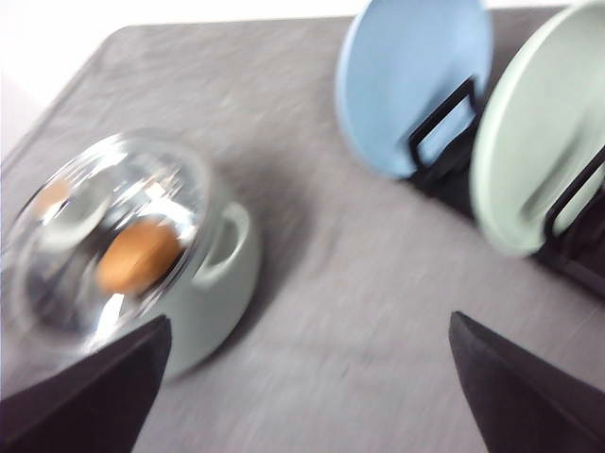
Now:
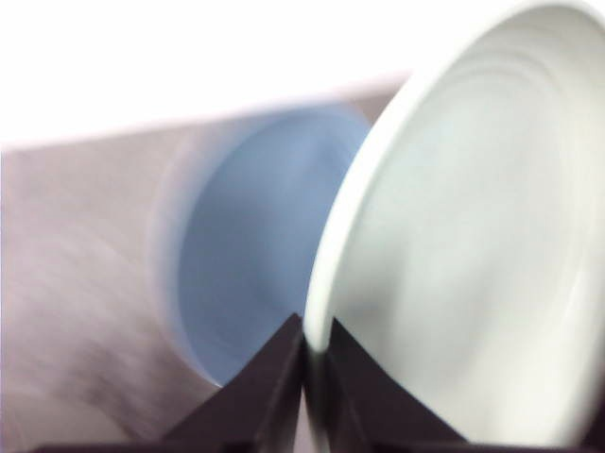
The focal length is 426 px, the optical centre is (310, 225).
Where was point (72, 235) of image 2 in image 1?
[193, 89]
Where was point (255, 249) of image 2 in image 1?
[388, 67]
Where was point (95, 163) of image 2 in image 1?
[214, 39]
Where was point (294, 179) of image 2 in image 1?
[425, 25]
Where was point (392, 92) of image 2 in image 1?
[486, 9]
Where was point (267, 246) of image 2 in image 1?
[395, 69]
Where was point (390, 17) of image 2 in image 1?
out of view
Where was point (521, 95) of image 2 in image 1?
out of view
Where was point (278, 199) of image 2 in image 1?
[411, 35]
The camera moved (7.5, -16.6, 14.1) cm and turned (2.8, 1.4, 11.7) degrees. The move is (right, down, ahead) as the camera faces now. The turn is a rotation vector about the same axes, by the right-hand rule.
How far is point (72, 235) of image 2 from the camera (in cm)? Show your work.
Same point in image 1: (193, 89)
Lens distortion: small
Corrected for the turn = (193, 89) rotated by (-2.8, -1.4, -11.7) degrees = (160, 138)
Disparity in y = 138 − 235 = -97 px
Pixels from centre = 138 − 225 = -87 px
Depth = (focal length × move down − pixels from centre × move ahead) / disparity = (426 × (-16.6) − (-87) × 14.1) / (-97) = (-7071.6 − (-1226.7)) / (-97) = -5844.9 / (-97) = 60.3 cm
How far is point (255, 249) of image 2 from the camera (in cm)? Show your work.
Same point in image 1: (388, 67)
Lens distortion: small
Corrected for the turn = (388, 67) rotated by (-2.8, -1.4, -11.7) degrees = (345, 79)
Disparity in y = 79 − 249 = -170 px
Pixels from centre = 79 − 225 = -146 px
Depth = (focal length × move down − pixels from centre × move ahead) / disparity = (426 × (-16.6) − (-146) × 14.1) / (-170) = (-7071.6 − (-2058.6)) / (-170) = -5013 / (-170) = 29.5 cm
